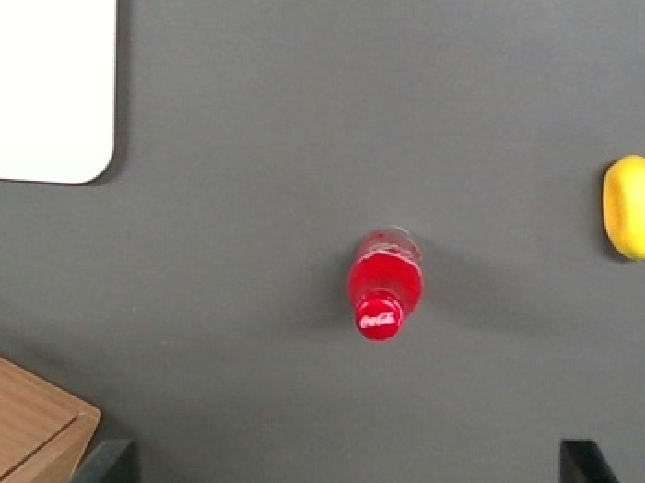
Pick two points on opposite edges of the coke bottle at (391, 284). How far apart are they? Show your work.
True span ≈ 5.2 cm
Opposite edges: (347, 284), (422, 284)
Span in pixels = 422 - 347 = 75 px
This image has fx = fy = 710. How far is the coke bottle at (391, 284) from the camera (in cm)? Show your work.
Depth = focal length * true span / span in pixels = 710 * 5.2 / 75 = 49.2 cm
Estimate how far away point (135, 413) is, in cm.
62.8
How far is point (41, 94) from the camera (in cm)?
59.3
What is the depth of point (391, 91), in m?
0.588
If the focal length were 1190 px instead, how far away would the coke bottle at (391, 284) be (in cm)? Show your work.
Depth = focal length * true span / span in pixels = 1190 * 5.2 / 75 = 82.5 cm
